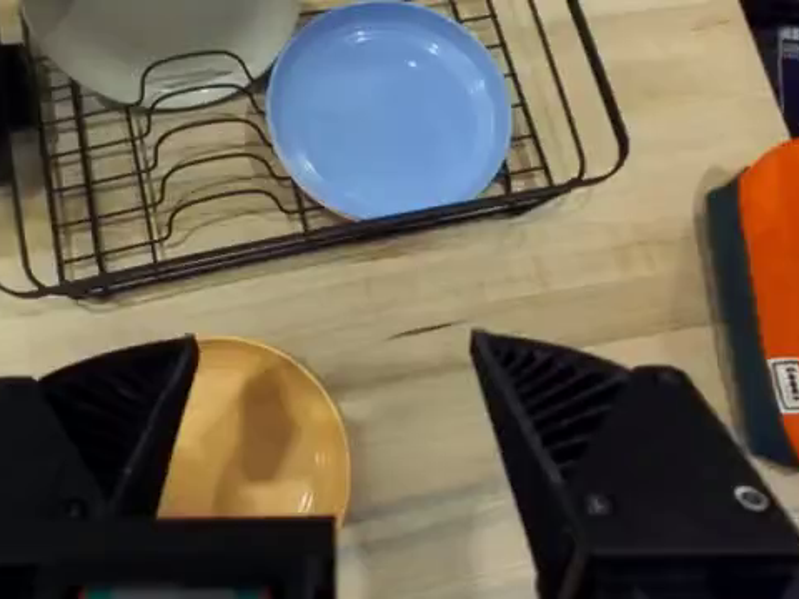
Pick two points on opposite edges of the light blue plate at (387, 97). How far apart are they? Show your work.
Real span ~ 17.7 cm
Edges: (270, 129), (505, 84)
Span in the image = sqrt((505 - 270)**2 + (129 - 84)**2) = 239 px
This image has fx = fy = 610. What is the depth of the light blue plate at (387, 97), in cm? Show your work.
Depth = focal length * real span / span in the image = 610 * 17.7 / 239 = 45.2 cm
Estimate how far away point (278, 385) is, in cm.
42.2
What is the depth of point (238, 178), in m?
0.466
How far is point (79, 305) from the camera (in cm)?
43.7
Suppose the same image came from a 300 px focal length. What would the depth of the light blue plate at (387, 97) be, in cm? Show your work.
Depth = focal length * real span / span in the image = 300 * 17.7 / 239 = 22.2 cm
